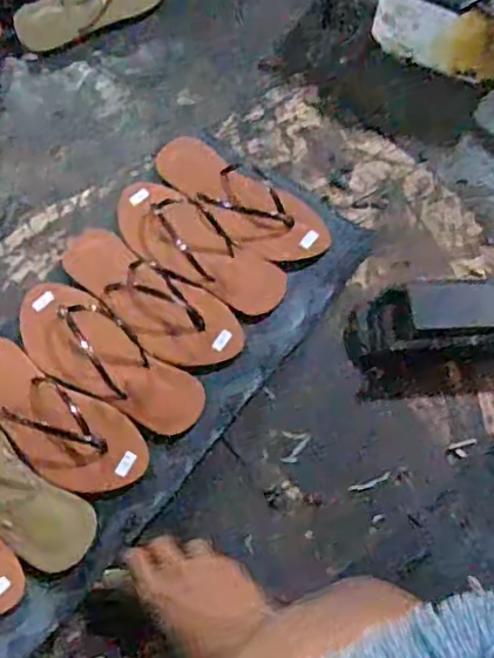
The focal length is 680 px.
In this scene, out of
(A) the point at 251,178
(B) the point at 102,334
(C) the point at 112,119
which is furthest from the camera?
(C) the point at 112,119

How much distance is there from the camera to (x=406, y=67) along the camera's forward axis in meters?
0.883

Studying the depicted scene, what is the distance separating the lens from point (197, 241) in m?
0.770

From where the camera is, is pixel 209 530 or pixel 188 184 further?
pixel 188 184

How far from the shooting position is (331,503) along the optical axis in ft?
2.232

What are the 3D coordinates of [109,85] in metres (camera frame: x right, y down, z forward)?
(-0.187, -0.332, 0.925)

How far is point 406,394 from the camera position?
0.707 metres

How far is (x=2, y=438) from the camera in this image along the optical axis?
2.224 ft

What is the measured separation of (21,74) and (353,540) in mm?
751

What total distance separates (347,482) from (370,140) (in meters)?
0.436

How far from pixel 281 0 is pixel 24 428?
668 millimetres

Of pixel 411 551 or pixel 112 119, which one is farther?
pixel 112 119

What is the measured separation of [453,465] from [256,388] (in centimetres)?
21.7

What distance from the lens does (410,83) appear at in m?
0.874

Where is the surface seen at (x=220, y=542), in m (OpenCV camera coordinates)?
(-0.026, 0.210, 0.663)

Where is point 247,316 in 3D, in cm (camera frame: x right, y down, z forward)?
(0.0, -1.4, 74.8)

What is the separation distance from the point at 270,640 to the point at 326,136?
735 millimetres

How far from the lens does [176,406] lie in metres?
0.706

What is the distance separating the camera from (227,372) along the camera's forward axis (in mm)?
725

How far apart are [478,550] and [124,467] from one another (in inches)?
14.04

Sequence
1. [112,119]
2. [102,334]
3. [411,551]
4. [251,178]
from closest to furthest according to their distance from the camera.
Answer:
[411,551] < [102,334] < [251,178] < [112,119]

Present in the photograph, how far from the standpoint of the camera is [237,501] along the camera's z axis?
0.681 m
